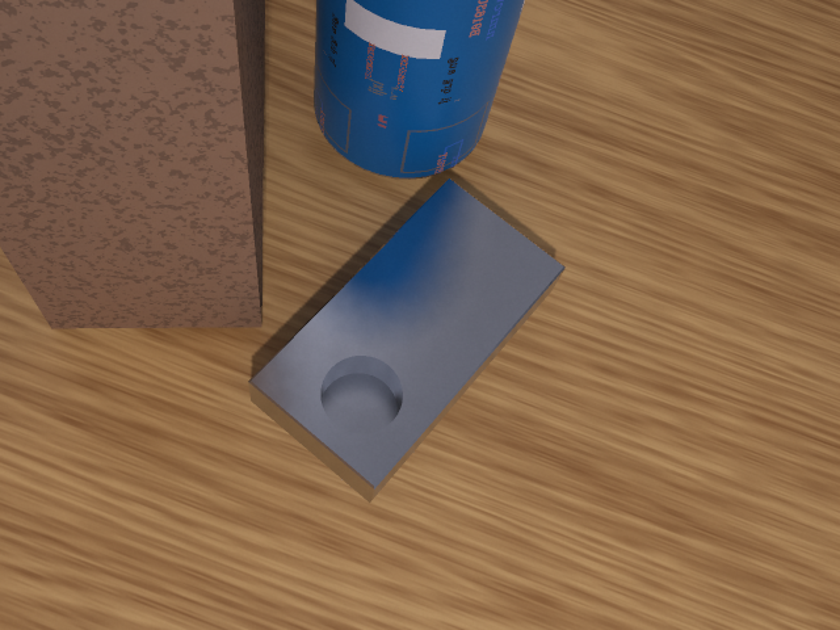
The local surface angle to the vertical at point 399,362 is 89 deg.
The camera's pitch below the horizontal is 66 deg.
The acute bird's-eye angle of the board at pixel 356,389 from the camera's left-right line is 51 deg.
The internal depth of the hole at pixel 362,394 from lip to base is 13mm.
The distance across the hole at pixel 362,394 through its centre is 21mm.
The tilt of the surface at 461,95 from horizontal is 90 deg.
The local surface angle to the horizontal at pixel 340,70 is 90 deg.
